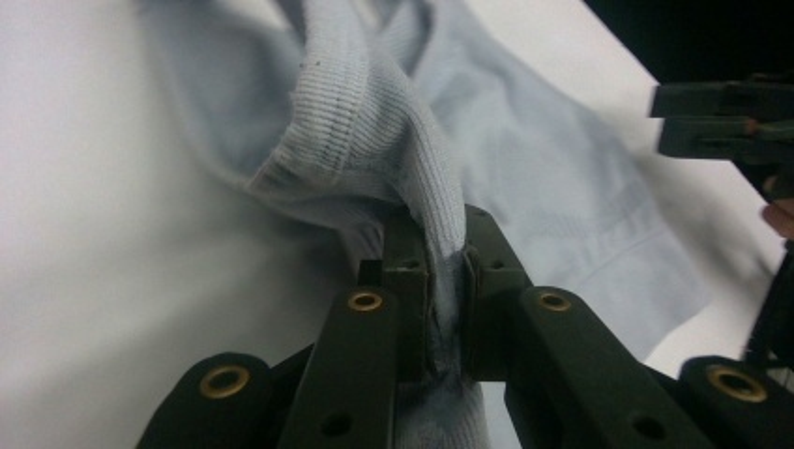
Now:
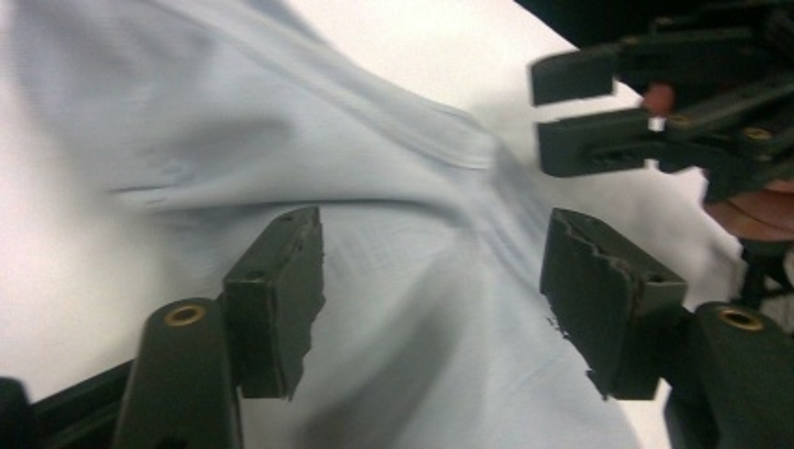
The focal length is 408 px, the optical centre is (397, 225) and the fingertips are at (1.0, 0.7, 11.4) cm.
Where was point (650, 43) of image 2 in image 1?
[749, 87]
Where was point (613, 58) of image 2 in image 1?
[718, 92]
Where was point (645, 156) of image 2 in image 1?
[738, 148]
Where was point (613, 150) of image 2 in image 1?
[717, 140]
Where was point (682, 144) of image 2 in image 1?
[767, 143]
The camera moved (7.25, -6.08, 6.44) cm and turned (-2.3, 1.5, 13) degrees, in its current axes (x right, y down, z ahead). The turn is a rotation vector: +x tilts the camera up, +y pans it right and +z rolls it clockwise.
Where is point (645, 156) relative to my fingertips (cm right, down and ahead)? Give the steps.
Match in image 1: (738, 148)
Lens distortion: small
Without the rotation = (738, 148) rotated by (2.3, -1.5, -13) degrees = (697, 60)
Shift in y = 60 - 156 = -96 px
Pixels from centre = 60 - 225 = -165 px
Depth = (focal length * move down - pixels from centre * move ahead) / shift = (408 * (-6.08) - (-165) * 6.44) / (-96) = (-2480.64 - (-1062.6)) / (-96) = -1418.04 / (-96) = 14.8 cm
Right of the camera = (x - centre x) * depth / focal length = (645 - 397) * 14.8 / 408 = 9.0 cm
Down from the camera = (y - centre y) * depth / focal length = (156 - 225) * 14.8 / 408 = -2.5 cm
From the fingertips = (right, down, depth) - fingertips = (9.0, -2.5, 14.8) - (1.0, 0.7, 11.4) = (8.0, -3.2, 3.4) cm
Between the fingers? no
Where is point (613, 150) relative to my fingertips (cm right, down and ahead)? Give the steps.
Match in image 1: (717, 140)
Lens distortion: small
Without the rotation = (717, 140) rotated by (2.3, -1.5, -13) degrees = (675, 56)
Shift in y = 56 - 150 = -94 px
Pixels from centre = 56 - 225 = -169 px
Depth = (focal length * move down - pixels from centre * move ahead) / shift = (408 * (-6.08) - (-169) * 6.44) / (-94) = (-2480.64 - (-1088.36)) / (-94) = -1392.28 / (-94) = 14.8 cm
Right of the camera = (x - centre x) * depth / focal length = (613 - 397) * 14.8 / 408 = 7.8 cm
Down from the camera = (y - centre y) * depth / focal length = (150 - 225) * 14.8 / 408 = -2.7 cm
From the fingertips = (right, down, depth) - fingertips = (7.8, -2.7, 14.8) - (1.0, 0.7, 11.4) = (6.8, -3.4, 3.4) cm
Between the fingers? no
